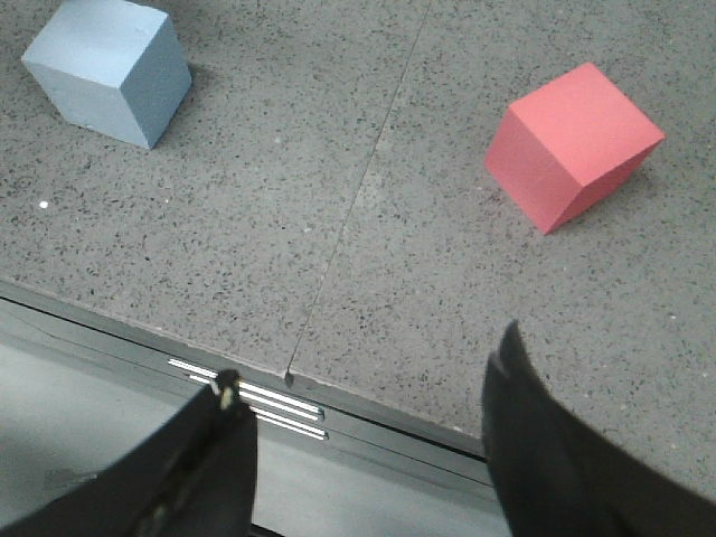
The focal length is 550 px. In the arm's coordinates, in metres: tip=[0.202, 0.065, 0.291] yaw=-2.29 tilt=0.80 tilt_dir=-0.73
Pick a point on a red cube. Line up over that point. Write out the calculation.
Red cube: pixel (573, 139)
Going straight down, the gripper lands at: (363, 503)
Offset right in the picture ≈ 0.114 m
Offset up in the picture ≈ 0.161 m
Picture right, in the arm's axes = (cos(yaw), sin(yaw)) = (cos(-2.29), sin(-2.29)) = (-0.659, -0.752)
Picture up, in the arm's axes = (-sin(yaw), cos(yaw)) = (0.752, -0.659)
Move = offset right × picture right + offset up × picture up = 0.114 × (-0.659, -0.752) + 0.161 × (0.752, -0.659) = (0.046, -0.192) m
Target = tip + move = (0.202, 0.065) + (0.046, -0.192) = (0.248, -0.127) m
Distance to move = √(0.046² + (-0.192)²) = 0.197 m
Already lined up (within 0.02 m)? 0.197 ≥ 0.02, so no
